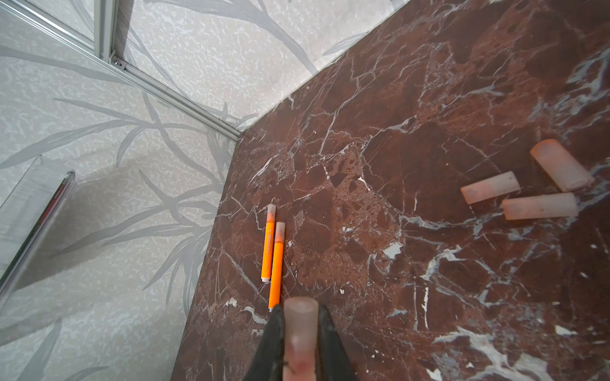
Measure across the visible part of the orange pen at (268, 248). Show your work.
Physical size ≈ 13.4 cm
Endpoints: (265, 282), (272, 204)
Size in pixels = √((272 − 265)² + (282 − 204)²) = 78 px
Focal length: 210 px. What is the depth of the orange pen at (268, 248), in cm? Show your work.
Distance from the camera = focal length × physical size ÷ size in pixels = 210 × 13.4 ÷ 78 = 36.1 cm
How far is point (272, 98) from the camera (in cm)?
62.4
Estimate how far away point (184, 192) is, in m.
0.669
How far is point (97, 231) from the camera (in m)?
0.524
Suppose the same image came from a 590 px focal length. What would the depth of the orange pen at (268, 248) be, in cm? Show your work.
Distance from the camera = focal length × physical size ÷ size in pixels = 590 × 13.4 ÷ 78 = 101.4 cm
